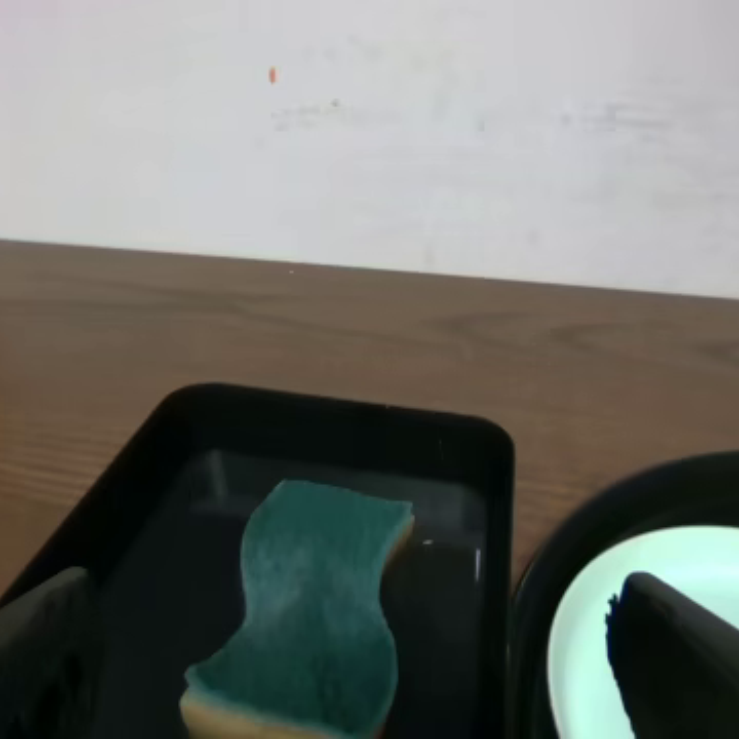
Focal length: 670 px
Q1. What's the planar correction from the current tool axis to the green sponge at (308, 608)?
A1. Left by 1.8cm / down by 12.4cm

Q2. how far forward along the tool axis is the green sponge at (308, 608) relative to the finger tips
A2. Approx. 12.0cm

